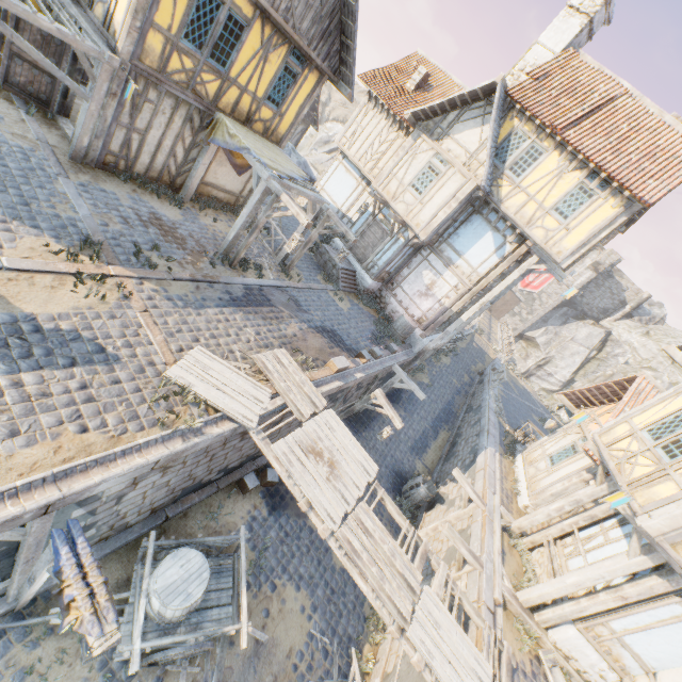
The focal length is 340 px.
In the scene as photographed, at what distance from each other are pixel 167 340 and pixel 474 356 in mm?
25312

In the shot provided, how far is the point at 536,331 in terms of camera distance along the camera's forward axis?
45.7 metres

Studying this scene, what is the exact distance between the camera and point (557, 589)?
8.45m

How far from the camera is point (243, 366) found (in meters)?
8.30

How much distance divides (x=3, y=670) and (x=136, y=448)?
394 cm

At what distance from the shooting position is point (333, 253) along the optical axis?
53.9 feet

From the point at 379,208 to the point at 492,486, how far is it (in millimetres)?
12891

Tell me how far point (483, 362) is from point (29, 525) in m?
28.4

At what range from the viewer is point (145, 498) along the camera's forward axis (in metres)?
6.78

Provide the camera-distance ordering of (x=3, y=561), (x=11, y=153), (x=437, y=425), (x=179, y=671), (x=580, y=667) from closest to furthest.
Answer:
(x=3, y=561) → (x=179, y=671) → (x=11, y=153) → (x=580, y=667) → (x=437, y=425)

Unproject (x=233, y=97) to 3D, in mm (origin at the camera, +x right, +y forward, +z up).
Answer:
(-3288, 10469, 7475)

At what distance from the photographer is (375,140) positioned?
58.0ft

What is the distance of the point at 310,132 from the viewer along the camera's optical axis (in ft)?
172

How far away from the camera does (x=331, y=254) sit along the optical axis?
1623cm

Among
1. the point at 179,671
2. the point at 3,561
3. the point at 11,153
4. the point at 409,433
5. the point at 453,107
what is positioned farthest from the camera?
the point at 409,433

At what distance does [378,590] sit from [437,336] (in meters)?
13.4

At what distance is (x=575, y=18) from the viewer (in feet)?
44.7

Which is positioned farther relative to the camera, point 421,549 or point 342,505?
point 421,549

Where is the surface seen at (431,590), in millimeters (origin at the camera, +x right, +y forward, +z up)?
(1888, 7148, -5238)

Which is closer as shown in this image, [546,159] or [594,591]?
[594,591]

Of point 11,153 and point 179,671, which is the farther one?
point 11,153

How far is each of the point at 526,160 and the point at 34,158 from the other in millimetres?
15885

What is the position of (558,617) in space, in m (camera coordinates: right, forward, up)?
(5.48, 8.57, -6.95)
